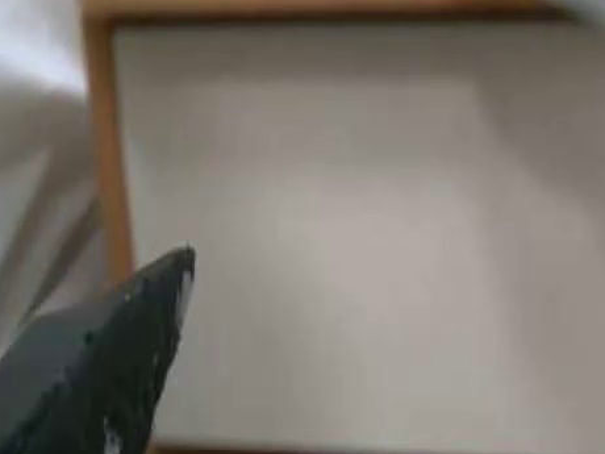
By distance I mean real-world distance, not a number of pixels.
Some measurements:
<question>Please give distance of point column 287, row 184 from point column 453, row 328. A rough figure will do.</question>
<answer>8 centimeters.</answer>
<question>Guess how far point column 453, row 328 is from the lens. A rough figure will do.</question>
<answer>26 centimeters.</answer>
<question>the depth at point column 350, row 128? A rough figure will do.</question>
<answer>26 centimeters.</answer>
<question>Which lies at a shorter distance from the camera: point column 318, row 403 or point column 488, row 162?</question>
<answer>Point column 488, row 162.</answer>
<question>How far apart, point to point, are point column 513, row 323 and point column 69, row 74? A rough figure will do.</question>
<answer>26 centimeters.</answer>
